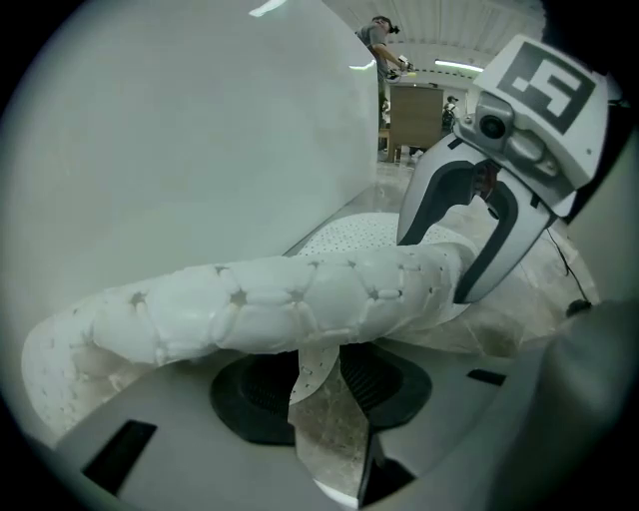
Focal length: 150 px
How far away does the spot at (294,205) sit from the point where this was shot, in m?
~0.280 metres
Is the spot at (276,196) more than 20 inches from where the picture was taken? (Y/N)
N
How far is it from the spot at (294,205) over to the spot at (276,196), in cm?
~4.9 centimetres
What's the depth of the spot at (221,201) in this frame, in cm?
~16.3 centimetres
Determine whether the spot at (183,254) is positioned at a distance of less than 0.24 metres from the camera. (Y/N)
Y
